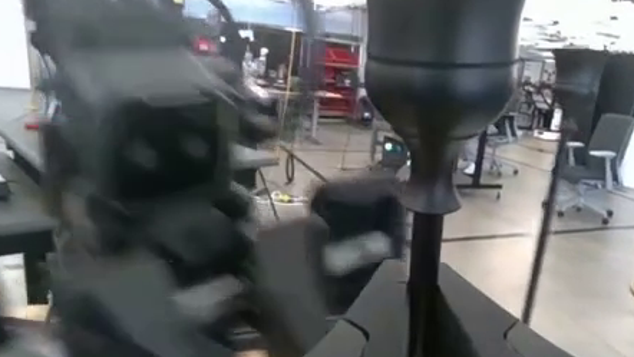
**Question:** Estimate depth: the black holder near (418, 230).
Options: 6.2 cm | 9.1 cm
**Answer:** 9.1 cm

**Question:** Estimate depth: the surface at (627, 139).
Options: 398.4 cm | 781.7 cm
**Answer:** 398.4 cm

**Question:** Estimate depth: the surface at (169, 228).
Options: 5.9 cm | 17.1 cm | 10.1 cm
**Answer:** 17.1 cm

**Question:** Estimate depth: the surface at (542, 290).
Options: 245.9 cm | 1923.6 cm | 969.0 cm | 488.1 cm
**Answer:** 245.9 cm

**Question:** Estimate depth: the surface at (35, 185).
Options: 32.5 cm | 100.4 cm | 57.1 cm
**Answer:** 100.4 cm

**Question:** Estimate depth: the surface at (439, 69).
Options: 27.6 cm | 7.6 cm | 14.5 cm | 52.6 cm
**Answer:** 7.6 cm

